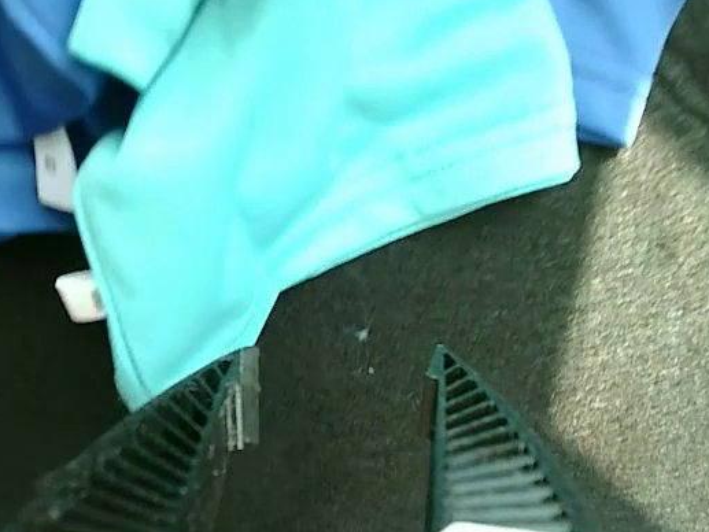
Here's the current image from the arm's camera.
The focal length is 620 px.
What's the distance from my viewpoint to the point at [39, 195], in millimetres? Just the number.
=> 150
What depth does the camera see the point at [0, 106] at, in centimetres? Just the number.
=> 13.9
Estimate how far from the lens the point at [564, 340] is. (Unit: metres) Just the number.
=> 0.194
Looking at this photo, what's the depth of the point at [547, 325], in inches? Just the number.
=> 7.6
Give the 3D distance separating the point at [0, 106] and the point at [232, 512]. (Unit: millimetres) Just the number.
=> 147
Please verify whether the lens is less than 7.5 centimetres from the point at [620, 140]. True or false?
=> False.
